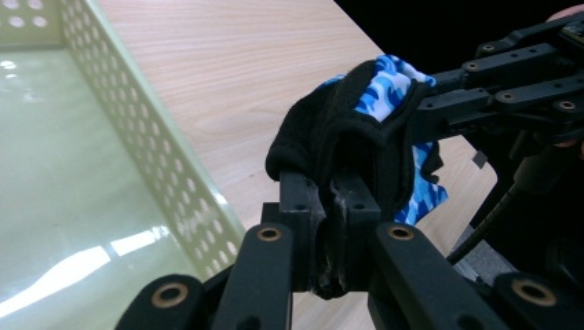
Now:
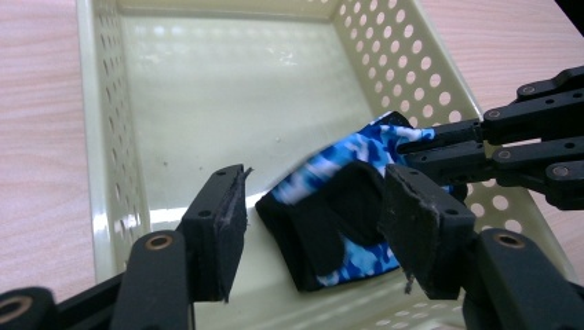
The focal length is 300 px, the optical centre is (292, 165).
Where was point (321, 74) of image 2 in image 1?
[47, 109]
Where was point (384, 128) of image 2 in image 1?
moved
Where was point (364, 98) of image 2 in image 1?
[110, 125]
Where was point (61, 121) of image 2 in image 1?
out of view
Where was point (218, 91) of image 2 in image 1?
out of view
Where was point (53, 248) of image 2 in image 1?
out of view
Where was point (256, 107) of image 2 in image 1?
out of view
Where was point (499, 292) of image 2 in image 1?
on the gripper
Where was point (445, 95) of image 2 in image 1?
[144, 109]
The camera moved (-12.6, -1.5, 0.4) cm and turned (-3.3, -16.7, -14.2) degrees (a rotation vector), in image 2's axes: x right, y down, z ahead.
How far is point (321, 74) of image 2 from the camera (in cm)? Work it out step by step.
Same point in image 1: (47, 109)
Lens distortion: small
Corrected for the turn = (47, 109) rotated by (3.3, 16.7, 14.2) degrees = (183, 61)
Parallax in x = 183 - 321 = -138 px
Pixels from centre = 183 - 292 = -109 px
Depth = (focal length * move right - pixels from centre * move ahead) / parallax = (300 * (-12.6) - (-109) * 0.4) / (-138) = (-3780 - (-43.6)) / (-138) = -3736.4 / (-138) = 27.1 cm
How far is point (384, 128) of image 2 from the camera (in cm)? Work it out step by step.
Same point in image 1: it moved, so can't triangulate
Depth by eye ~ 16.9 cm
